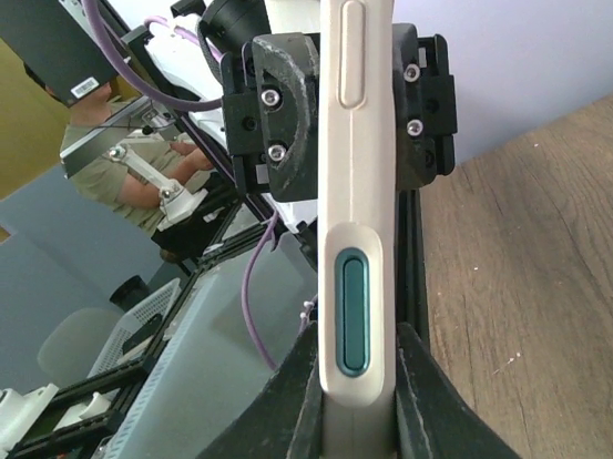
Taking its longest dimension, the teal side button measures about 0.019 meters.
